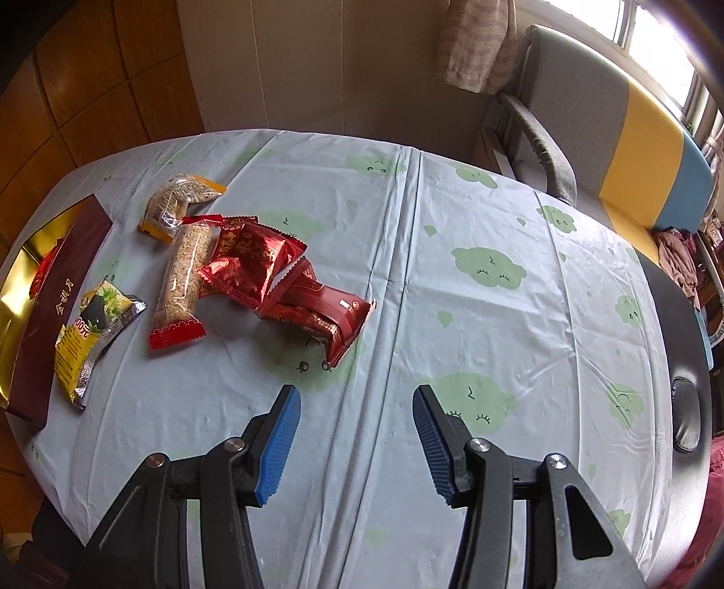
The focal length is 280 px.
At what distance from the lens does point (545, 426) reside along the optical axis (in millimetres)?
152

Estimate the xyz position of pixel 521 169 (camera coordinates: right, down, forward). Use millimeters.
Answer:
(506, -450, 655)

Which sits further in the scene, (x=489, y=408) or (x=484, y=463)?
(x=489, y=408)

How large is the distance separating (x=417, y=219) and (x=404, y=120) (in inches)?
41.16

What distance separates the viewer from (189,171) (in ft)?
0.908

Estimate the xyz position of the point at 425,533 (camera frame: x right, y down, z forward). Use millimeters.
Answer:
(40, 125, 121)

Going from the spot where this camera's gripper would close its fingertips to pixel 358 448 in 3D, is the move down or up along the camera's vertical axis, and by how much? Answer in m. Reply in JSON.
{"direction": "down", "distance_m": 0.039}

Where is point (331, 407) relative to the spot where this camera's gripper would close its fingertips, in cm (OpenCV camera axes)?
(-1.6, 1.8, 2.9)

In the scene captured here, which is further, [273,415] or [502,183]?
[502,183]

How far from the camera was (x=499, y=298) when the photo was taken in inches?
7.92

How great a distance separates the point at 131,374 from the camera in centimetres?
15.5

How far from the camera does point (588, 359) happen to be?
17.6 cm

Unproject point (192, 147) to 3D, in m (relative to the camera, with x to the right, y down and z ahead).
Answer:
(-0.251, -0.257, 0.313)

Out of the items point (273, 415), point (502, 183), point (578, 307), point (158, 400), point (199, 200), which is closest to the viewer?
point (273, 415)

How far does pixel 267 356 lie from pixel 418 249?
0.468 ft

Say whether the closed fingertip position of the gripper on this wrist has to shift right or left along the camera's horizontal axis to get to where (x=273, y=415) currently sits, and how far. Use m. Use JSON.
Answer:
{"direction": "left", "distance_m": 0.030}

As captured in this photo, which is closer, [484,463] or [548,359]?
[484,463]

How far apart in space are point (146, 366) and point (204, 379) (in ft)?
0.177

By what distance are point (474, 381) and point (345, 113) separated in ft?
4.097

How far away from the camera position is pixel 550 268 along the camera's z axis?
22.0cm

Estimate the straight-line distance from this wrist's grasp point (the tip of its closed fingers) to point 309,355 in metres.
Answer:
0.055

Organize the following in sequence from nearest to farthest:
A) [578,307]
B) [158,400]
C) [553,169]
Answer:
1. [158,400]
2. [578,307]
3. [553,169]

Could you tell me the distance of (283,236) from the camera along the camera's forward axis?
203 mm

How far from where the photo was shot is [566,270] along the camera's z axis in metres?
0.221

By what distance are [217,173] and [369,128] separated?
1.035 meters

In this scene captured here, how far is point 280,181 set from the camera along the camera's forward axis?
0.257 meters

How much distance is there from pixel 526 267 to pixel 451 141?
3.511 ft
